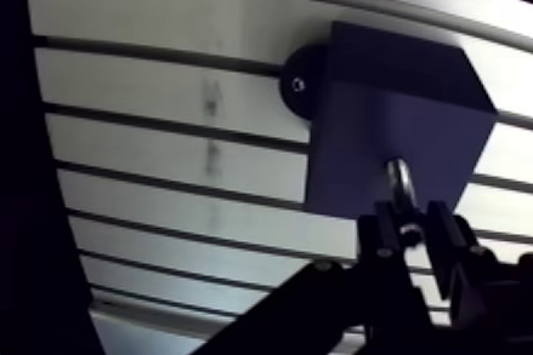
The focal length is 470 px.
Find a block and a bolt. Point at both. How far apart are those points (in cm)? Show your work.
Block: at (392, 113), depth ≈ 19.3 cm
Bolt: at (401, 179), depth ≈ 19.5 cm
Difference across the image ≈ 2.8 cm
Depth difference = 19.5 − 19.3 = 0.2 cm
Total distance = √(difference across the image² + depth difference²) = √(2.8² + 0.2²) = 2.8 cm
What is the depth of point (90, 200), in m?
0.328
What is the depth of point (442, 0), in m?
0.229
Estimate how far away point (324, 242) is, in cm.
34.6
